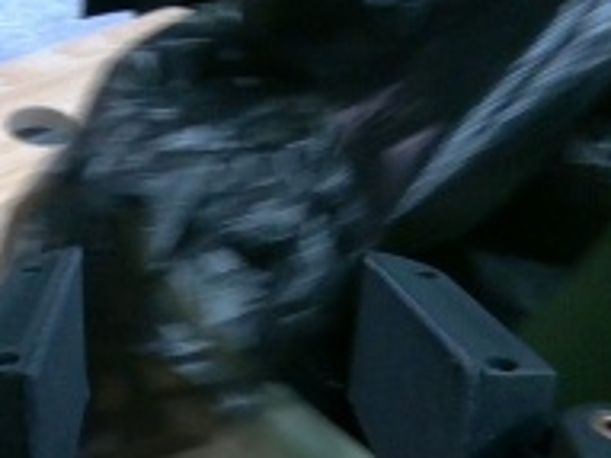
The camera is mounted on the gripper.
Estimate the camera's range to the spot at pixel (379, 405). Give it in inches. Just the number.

3.9

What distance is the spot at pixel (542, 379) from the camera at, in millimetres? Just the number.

79

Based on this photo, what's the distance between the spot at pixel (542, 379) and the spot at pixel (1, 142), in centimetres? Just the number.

44.9

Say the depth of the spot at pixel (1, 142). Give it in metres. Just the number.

0.455

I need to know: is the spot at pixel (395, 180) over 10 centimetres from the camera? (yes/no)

Yes.

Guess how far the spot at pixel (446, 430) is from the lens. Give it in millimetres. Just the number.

82

